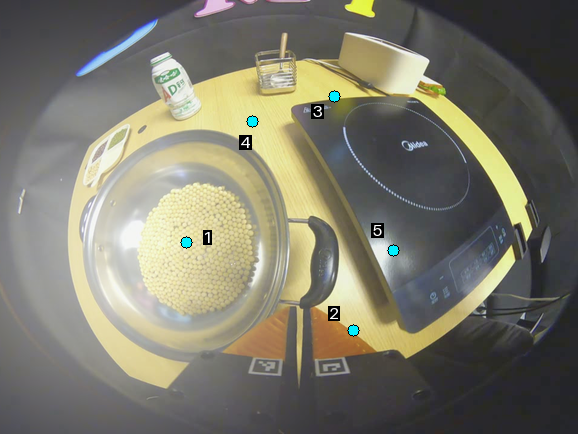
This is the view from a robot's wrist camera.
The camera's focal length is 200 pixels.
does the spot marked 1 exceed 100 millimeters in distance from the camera Yes
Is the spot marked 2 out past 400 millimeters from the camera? No
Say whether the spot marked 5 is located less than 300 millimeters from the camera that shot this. Yes
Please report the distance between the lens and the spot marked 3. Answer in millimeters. 303
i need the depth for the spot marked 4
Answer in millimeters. 287
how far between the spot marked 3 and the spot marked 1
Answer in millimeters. 382
